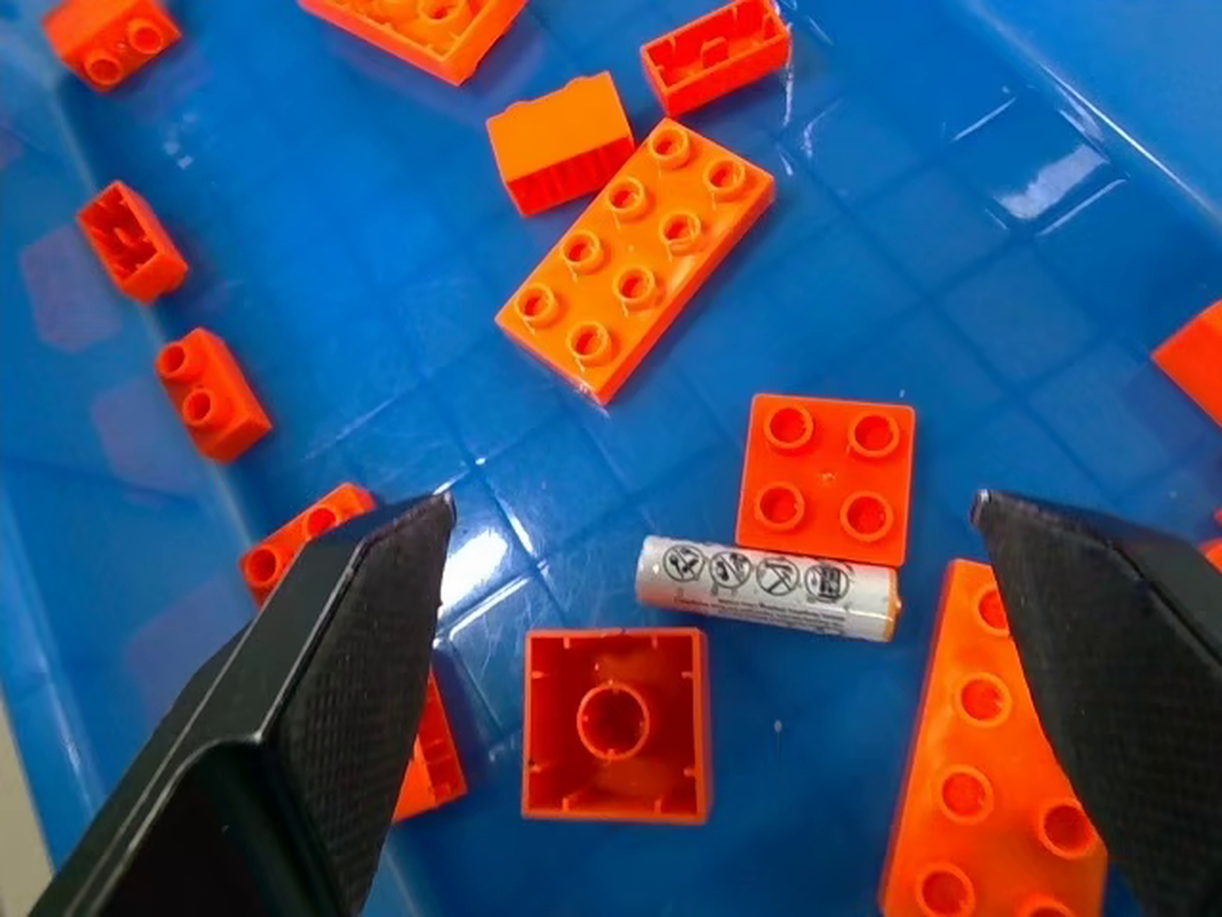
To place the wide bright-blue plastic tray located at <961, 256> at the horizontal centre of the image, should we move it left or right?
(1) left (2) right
1
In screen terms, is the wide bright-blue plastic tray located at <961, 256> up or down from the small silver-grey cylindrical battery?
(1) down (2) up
2
